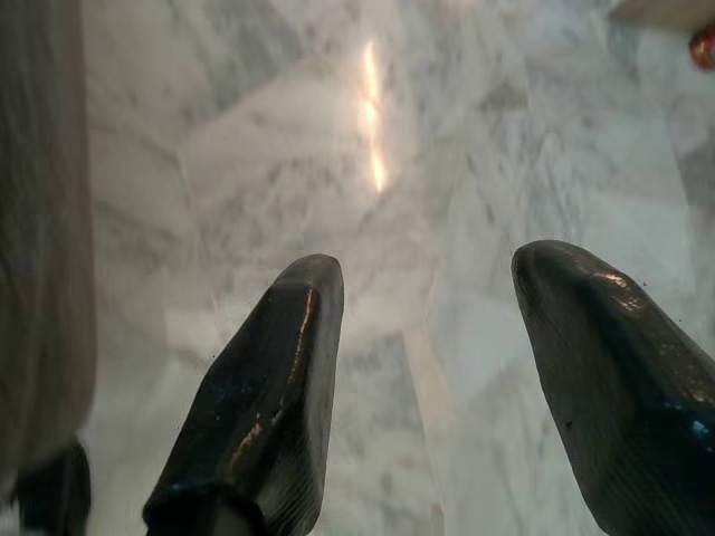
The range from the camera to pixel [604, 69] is 95 cm.
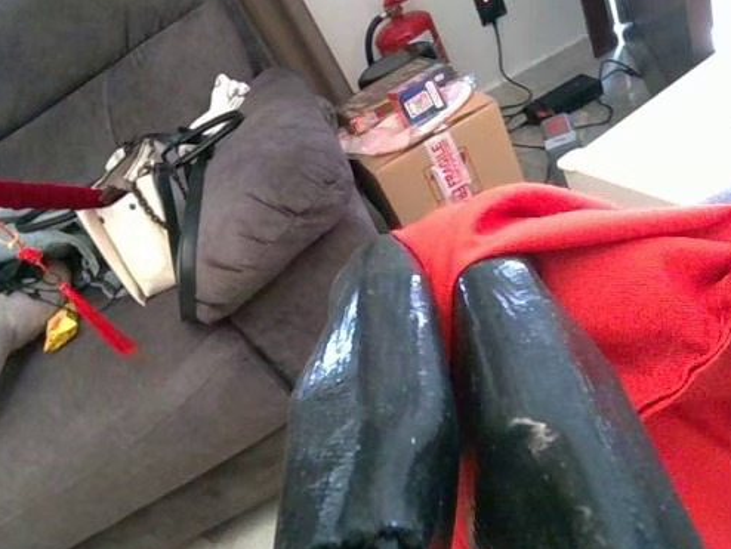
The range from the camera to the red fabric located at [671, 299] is 9 cm.
